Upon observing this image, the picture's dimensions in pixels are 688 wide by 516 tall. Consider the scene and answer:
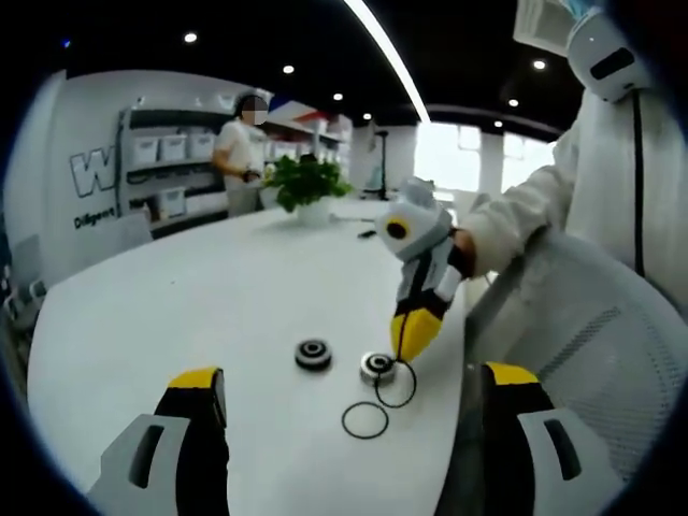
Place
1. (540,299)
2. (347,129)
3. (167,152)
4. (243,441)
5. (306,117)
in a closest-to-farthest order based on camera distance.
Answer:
1. (243,441)
2. (540,299)
3. (167,152)
4. (306,117)
5. (347,129)

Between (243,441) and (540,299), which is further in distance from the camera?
(540,299)

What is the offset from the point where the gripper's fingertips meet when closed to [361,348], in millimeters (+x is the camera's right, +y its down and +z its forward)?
(12, 50, 164)

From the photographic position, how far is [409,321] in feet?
0.638

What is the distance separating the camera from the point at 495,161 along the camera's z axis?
4039mm

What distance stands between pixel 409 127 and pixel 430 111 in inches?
27.12

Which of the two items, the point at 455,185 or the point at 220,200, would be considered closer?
the point at 220,200

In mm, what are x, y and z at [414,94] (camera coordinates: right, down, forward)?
(1083, -2833, 2928)

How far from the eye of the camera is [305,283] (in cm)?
45.3

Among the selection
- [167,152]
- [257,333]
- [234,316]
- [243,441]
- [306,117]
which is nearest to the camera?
[243,441]

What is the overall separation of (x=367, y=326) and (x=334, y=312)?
6.0cm

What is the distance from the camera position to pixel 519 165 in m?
3.782

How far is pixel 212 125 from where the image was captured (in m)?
1.958

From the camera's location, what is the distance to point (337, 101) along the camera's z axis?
4.047m

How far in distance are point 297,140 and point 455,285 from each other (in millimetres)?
3828

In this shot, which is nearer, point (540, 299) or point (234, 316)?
point (540, 299)

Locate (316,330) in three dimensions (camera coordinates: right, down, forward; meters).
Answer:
(-0.046, 0.094, 0.313)

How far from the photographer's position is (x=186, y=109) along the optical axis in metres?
1.333

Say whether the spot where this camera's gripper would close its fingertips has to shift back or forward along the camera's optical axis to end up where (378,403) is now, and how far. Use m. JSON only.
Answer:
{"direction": "forward", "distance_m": 0.084}

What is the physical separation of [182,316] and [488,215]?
50.2 cm

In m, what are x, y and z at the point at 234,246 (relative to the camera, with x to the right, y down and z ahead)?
(-0.369, -0.056, 0.672)

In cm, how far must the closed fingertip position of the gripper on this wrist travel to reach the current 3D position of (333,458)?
10.9

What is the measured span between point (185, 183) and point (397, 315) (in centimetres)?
284.8

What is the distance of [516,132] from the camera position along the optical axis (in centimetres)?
356.8

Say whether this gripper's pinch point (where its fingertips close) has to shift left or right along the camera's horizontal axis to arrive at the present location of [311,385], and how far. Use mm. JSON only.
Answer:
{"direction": "left", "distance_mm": 45}

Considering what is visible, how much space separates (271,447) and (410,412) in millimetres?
136

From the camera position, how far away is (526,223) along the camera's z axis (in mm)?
245
